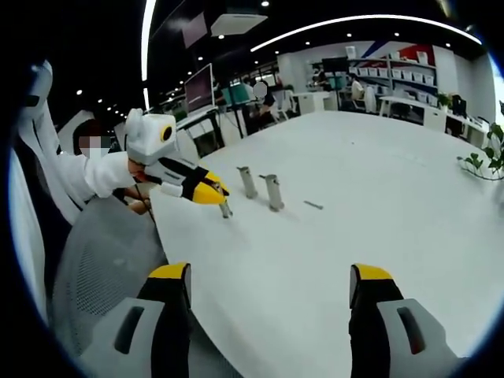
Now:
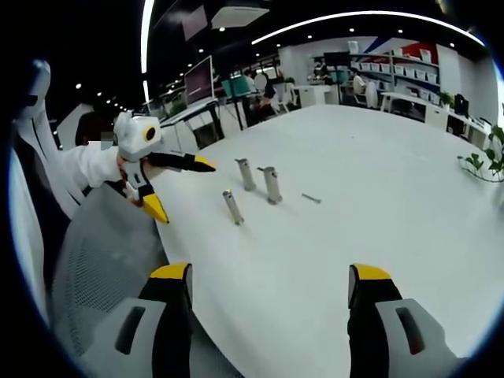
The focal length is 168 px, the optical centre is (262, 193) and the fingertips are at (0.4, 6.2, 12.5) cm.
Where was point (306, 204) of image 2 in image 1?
[307, 210]
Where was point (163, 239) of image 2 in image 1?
[165, 246]
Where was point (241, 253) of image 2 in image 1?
[243, 258]
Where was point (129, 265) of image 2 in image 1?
[131, 271]
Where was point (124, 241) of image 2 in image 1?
[125, 248]
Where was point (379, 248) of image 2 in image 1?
[379, 251]
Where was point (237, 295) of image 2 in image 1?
[240, 300]
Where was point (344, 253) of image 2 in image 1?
[343, 256]
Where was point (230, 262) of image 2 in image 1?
[233, 268]
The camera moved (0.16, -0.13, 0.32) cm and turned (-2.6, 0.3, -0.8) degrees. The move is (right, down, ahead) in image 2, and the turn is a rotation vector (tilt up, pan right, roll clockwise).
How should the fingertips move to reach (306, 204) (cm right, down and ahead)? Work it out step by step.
Match in image 1: (307, 210)
Lens distortion: small
Without the rotation = (307, 210) rotated by (2.6, -0.3, 0.8) degrees = (306, 203)
Shift in y = 203 - 204 = -1 px, too small to triangulate
Depth ≈ 28.1 cm
Right of the camera = (x - centre x) × depth / focal length = (306 - 262) × 28.1 / 168 = 7.4 cm
Down from the camera = (y - centre y) × depth / focal length = (204 - 193) × 28.1 / 168 = 1.8 cm
From the fingertips = (right, down, depth) - fingertips = (7.4, 1.8, 28.1) - (0.4, 6.2, 12.5) = (7.0, -4.4, 15.6) cm
Between the fingers? no
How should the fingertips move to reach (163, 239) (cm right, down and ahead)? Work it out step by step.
Match in image 1: (165, 246)
Lens distortion: too large to triangulate
Depth ≈ 27.9 cm
Right of the camera ≈ -19.3 cm
Down from the camera ≈ 8.9 cm
From the fingertips = (right, down, depth) - fingertips = (-19.3, 8.9, 27.9) - (0.4, 6.2, 12.5) = (-19.7, 2.7, 15.4) cm
Between the fingers? no
